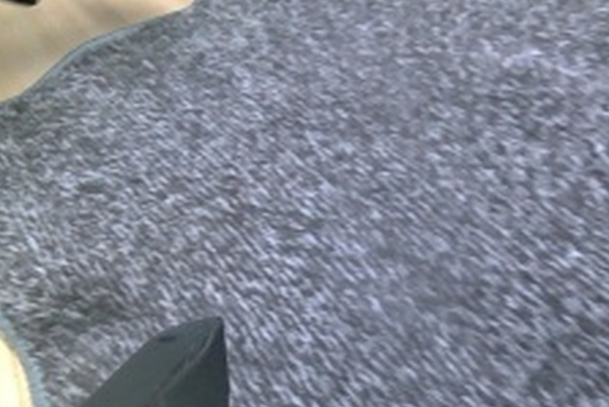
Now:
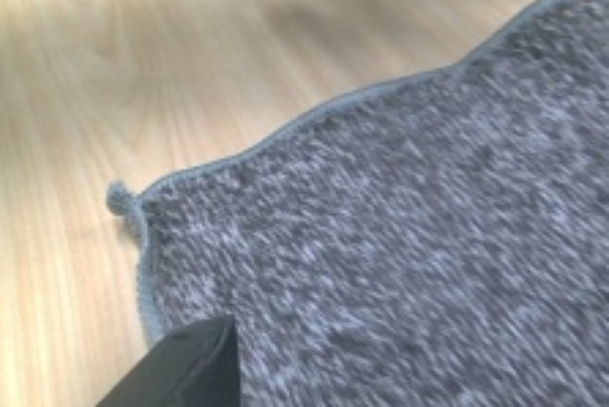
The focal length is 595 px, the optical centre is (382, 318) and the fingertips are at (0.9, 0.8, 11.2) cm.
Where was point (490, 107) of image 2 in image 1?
[207, 29]
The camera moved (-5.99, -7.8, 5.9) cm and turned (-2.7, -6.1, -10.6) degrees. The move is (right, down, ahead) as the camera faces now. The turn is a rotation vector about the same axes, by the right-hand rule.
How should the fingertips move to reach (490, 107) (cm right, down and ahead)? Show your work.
Match in image 1: (207, 29)
Lens distortion: small
With the camera's turn undone = (207, 29) rotated by (2.7, 6.1, 10.6) degrees = (328, -22)
Shift in x = 328 − 490 = -162 px
Pixels from centre = 328 − 382 = -54 px
Depth = (focal length × move right − pixels from centre × move ahead) / shift = (595 × (-5.99) − (-54) × 5.9) / (-162) = (-3564.05 − (-318.6)) / (-162) = -3245.45 / (-162) = 20.0 cm
Right of the camera = (x − centre x) × depth / focal length = (490 − 382) × 20.0 / 595 = 3.6 cm
Down from the camera = (y − centre y) × depth / focal length = (107 − 318) × 20.0 / 595 = -7.1 cm
Offset = (right, down, depth) − fingertips = (3.6, -7.1, 20.0) − (0.9, 0.8, 11.2) = (2.7, -7.9, 8.8) cm
Between the fingers? no
